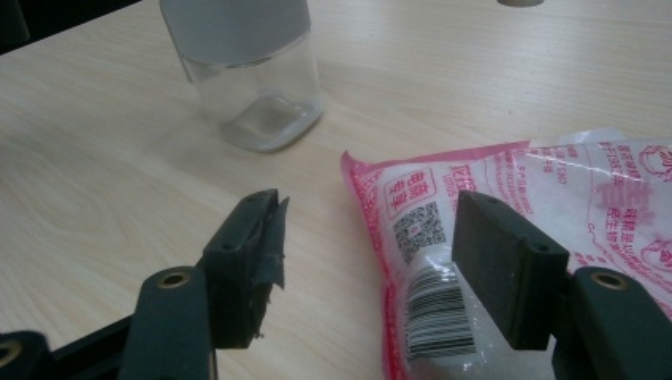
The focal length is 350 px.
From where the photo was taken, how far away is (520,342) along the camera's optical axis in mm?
69

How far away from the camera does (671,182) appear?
5.24 inches

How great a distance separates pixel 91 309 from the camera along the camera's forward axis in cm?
17.1

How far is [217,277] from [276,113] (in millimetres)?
179

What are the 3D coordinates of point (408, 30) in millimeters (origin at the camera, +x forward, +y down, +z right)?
(367, -170, 78)

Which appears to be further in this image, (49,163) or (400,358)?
(49,163)

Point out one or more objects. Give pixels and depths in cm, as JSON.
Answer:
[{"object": "pink bag", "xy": [572, 205], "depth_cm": 13.8}]

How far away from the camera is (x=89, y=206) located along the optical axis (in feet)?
0.740

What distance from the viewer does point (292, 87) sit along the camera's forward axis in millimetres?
229

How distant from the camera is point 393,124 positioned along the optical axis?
25.2 cm

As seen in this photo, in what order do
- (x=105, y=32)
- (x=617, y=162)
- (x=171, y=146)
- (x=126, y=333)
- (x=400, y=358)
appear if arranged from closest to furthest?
(x=126, y=333) < (x=400, y=358) < (x=617, y=162) < (x=171, y=146) < (x=105, y=32)

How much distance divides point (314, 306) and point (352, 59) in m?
0.251

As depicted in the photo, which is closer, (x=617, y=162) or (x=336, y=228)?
(x=617, y=162)

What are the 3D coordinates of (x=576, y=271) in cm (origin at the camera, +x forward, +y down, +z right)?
(6.5, 1.6, 4.6)

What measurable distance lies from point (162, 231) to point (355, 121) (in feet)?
0.497

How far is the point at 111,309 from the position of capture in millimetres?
170

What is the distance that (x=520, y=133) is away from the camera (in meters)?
0.229

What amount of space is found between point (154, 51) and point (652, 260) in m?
0.470
